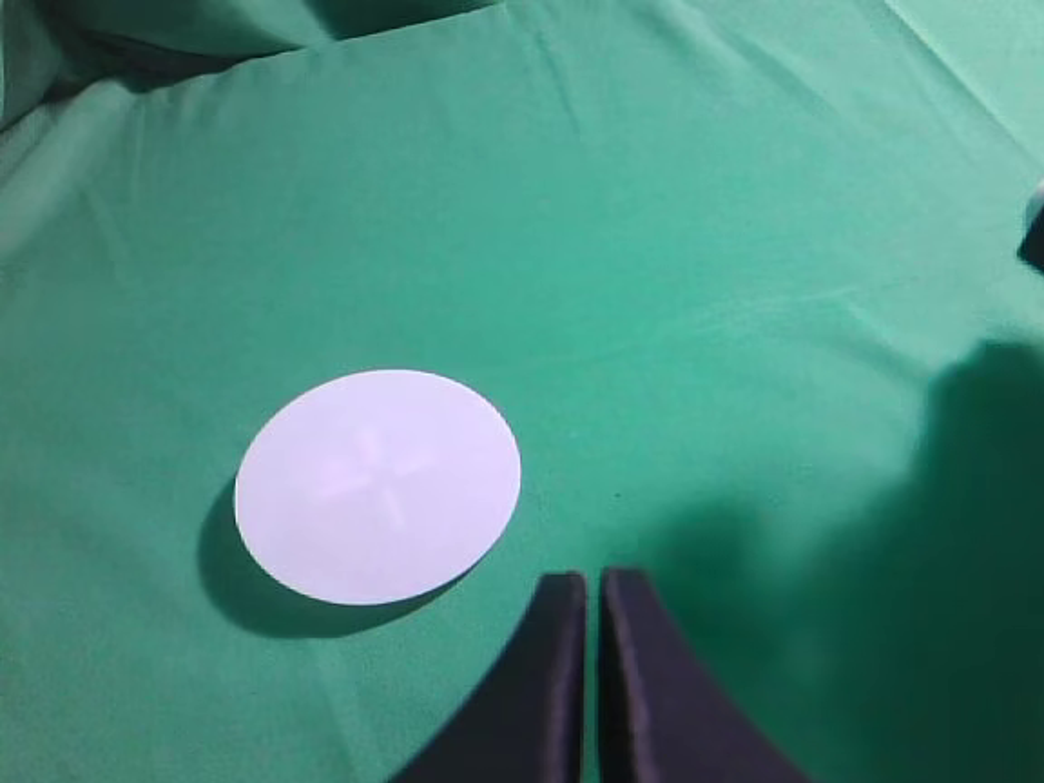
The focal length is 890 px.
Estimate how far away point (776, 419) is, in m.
0.385
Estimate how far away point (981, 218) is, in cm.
45.0
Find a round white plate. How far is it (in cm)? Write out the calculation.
Position in the image: (376, 488)
Opposite edges: (236, 488), (519, 488)
Size in the image = 519 - 236 = 283 px
Actual size ≈ 11.8 cm
Distance = focal length * actual size / size in the image = 890 * 11.8 / 283 = 37.1 cm
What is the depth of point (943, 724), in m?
0.297
